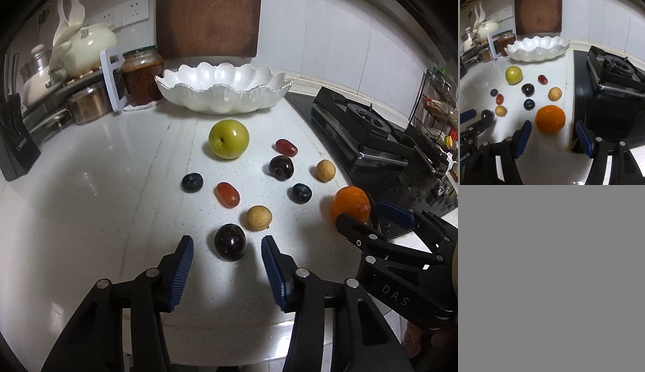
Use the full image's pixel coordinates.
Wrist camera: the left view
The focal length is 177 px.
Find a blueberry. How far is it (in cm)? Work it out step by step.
Position in the image: (301, 193)
Opposite edges: (301, 183), (301, 204)
Size in pixels = 204 − 183 = 21 px
Physical size ≈ 2.1 cm
Distance = focal length × physical size ÷ size in pixels = 177 × 2.1 ÷ 21 = 17.7 cm
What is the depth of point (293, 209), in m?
0.170
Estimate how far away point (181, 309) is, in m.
0.109
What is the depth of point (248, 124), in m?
0.278
